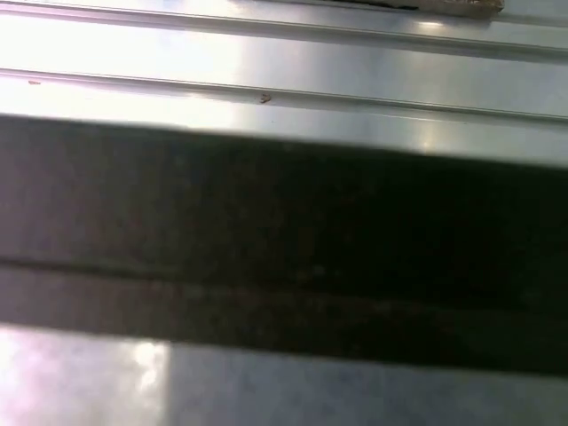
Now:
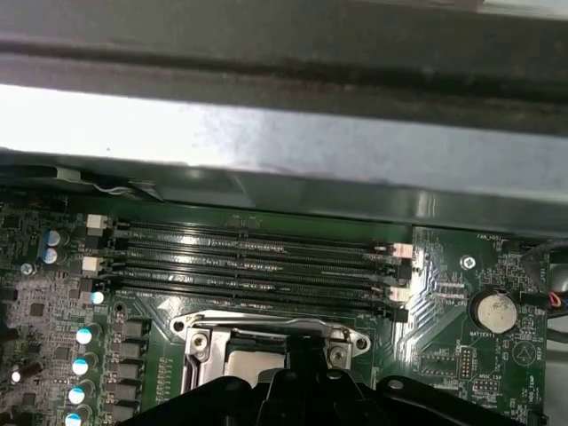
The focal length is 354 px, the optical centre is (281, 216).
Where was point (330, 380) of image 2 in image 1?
out of view
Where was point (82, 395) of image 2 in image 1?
out of view
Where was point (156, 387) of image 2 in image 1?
out of view
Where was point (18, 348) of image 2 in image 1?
out of view
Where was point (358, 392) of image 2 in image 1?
on the gripper
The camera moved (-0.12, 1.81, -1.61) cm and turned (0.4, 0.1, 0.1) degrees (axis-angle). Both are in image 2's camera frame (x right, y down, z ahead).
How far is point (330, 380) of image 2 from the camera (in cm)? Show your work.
In image 1: out of view, so can't triangulate
Depth ≈ 11.3 cm
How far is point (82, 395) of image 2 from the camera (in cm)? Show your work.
In image 1: out of view, so can't triangulate
Depth ≈ 17.0 cm
